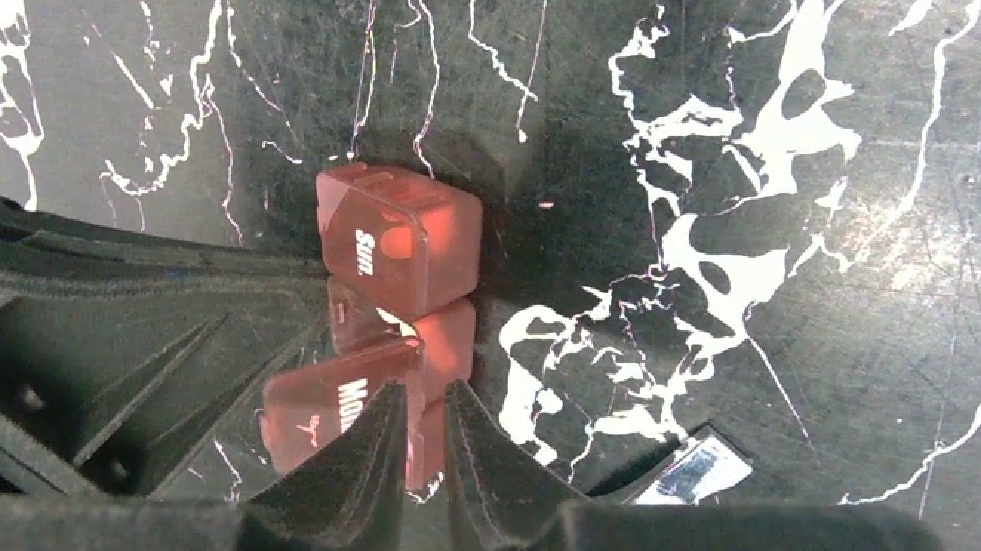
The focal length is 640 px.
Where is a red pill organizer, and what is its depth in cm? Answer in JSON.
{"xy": [396, 221], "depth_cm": 14.5}
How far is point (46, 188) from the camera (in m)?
0.229
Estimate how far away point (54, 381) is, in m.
0.144
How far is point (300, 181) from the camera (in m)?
0.184
